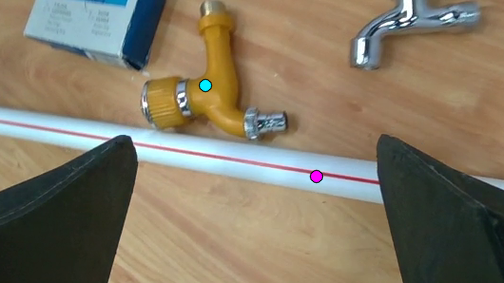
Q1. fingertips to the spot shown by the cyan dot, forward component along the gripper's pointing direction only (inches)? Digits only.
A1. 4

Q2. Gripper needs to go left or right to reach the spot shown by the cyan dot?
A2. left

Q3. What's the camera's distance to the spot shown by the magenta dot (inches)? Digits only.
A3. 10

